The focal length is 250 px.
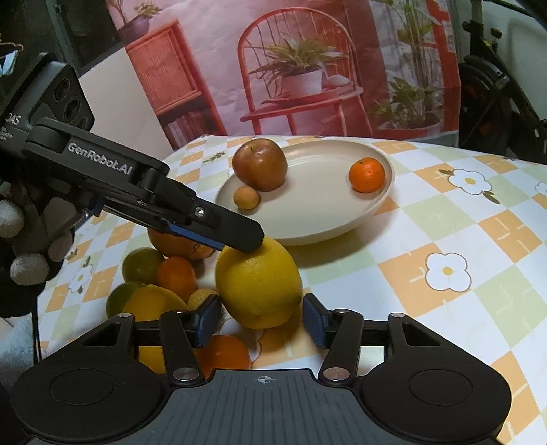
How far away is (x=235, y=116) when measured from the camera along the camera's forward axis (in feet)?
2.677

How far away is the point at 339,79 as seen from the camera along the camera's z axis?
0.744 metres

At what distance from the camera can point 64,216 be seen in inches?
4.96

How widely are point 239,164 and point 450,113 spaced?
109.6 centimetres

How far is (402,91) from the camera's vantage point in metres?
0.760

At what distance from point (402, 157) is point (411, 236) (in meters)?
0.153

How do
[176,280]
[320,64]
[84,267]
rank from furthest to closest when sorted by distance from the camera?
[320,64]
[84,267]
[176,280]

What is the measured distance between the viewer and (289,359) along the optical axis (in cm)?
15.0

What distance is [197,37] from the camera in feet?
2.030

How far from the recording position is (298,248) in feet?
0.735

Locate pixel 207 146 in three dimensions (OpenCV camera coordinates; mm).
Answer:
(-129, -217, 562)

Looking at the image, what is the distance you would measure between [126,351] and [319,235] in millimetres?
158

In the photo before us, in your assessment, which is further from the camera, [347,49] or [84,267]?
[347,49]

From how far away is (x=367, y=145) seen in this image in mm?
273

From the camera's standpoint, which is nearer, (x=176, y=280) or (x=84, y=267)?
(x=176, y=280)

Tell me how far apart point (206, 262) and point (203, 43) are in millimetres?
776

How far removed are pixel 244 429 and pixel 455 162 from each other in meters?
0.348

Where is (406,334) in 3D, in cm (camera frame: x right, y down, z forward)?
(5.1, 3.4, 7.6)

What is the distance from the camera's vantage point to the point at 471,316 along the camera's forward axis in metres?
0.120

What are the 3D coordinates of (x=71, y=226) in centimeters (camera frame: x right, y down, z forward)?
(-12.4, -0.8, 13.3)

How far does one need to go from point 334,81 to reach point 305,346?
2.923 ft

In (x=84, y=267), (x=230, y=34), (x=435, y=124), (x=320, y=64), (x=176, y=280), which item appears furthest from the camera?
(x=435, y=124)

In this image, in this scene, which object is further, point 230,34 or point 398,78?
point 398,78
